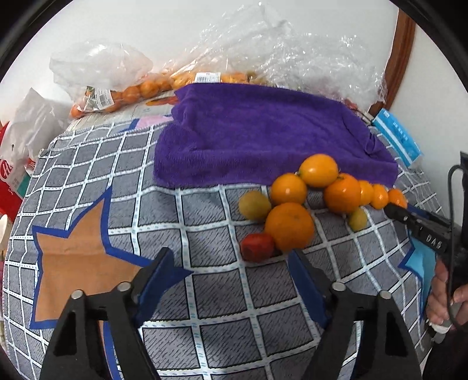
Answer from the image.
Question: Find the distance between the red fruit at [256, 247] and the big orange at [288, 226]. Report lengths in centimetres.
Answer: ~2.8 centimetres.

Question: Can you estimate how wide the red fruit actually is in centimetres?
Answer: ~2.6 centimetres.

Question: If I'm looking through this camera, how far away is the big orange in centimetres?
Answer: ~12.9 centimetres.

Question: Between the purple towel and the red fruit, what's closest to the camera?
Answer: The red fruit.

